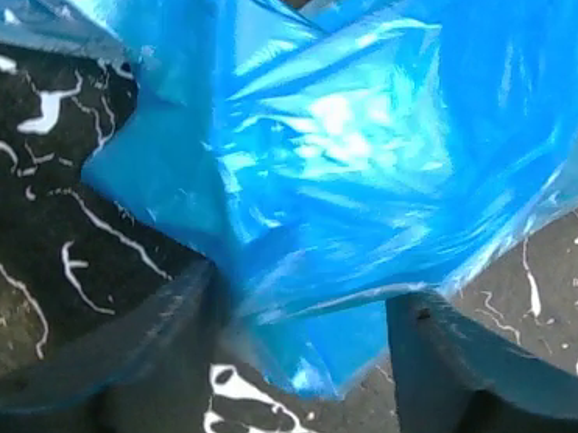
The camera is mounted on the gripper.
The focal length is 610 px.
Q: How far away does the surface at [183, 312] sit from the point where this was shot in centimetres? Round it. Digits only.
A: 11
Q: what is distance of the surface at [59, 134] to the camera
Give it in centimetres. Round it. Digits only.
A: 19
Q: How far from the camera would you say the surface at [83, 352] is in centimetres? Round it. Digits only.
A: 9
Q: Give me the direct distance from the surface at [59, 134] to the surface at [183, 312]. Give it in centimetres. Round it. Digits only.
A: 11
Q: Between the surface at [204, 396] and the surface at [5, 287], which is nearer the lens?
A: surface at [204, 396]
